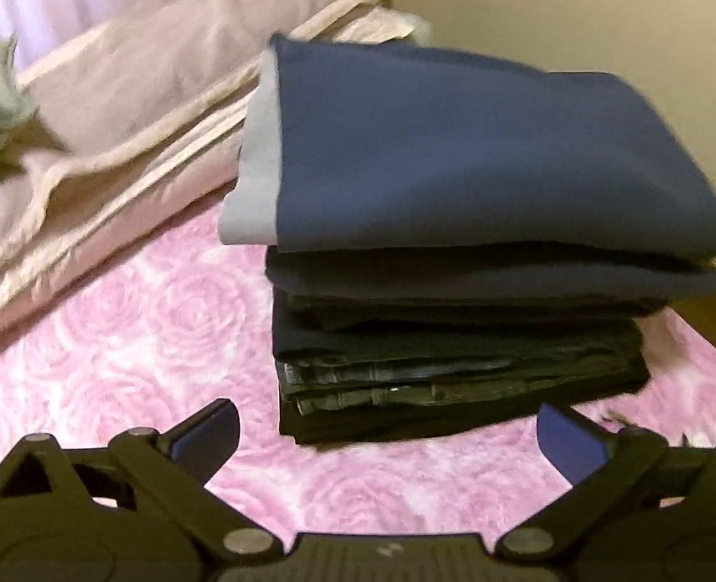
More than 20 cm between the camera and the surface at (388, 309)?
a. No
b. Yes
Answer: b
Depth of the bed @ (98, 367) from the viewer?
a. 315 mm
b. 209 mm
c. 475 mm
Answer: c
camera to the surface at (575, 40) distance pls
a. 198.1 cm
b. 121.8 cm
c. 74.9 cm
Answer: b
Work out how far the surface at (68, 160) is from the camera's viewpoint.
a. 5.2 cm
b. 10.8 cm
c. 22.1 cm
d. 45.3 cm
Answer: d
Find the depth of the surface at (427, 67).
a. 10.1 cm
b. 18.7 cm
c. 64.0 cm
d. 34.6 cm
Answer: d
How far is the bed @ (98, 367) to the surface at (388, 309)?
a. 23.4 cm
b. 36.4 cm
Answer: b
